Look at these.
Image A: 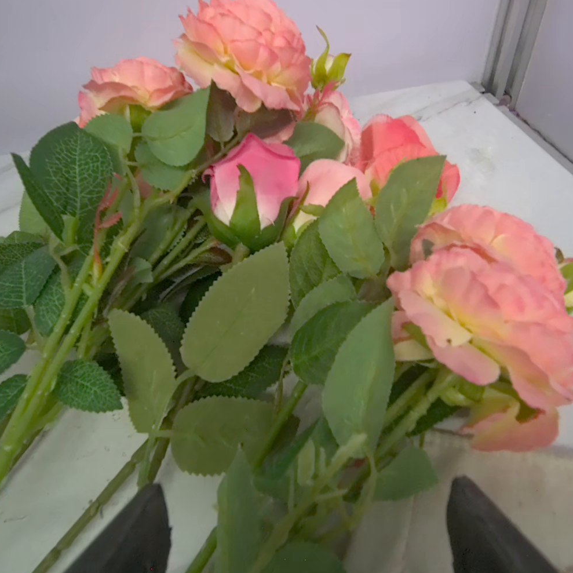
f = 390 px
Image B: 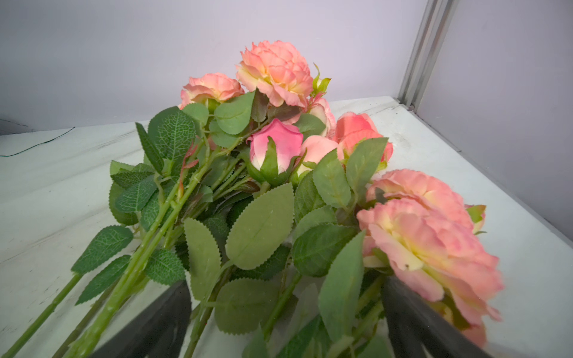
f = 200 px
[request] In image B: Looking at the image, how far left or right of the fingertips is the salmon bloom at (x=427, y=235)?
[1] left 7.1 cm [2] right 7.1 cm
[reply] 2
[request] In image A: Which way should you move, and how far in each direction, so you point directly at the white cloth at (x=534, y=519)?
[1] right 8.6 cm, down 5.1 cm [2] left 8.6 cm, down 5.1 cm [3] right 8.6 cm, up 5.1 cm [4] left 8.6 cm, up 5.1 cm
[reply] 1
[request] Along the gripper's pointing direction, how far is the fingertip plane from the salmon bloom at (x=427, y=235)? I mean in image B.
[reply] 1.5 cm
